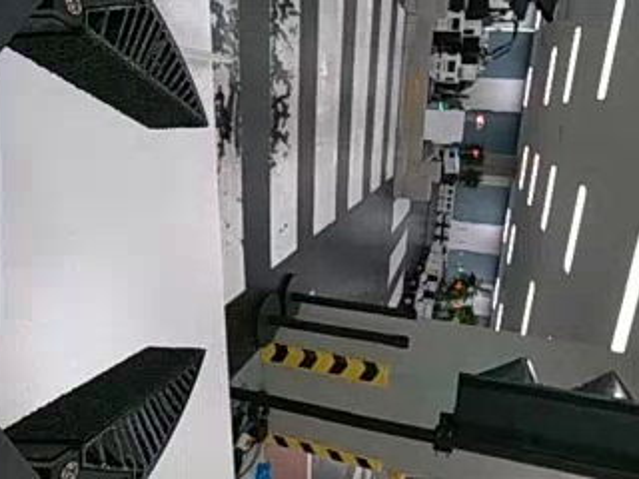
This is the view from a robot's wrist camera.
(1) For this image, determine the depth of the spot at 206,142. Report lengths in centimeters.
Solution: 62.1cm
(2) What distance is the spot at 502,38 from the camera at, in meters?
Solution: 12.278m
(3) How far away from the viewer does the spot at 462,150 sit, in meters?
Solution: 13.620m
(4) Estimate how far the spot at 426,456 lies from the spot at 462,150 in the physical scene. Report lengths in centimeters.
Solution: 1251.2cm
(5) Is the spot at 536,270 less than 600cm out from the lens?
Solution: No
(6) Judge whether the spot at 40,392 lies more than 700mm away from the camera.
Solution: No
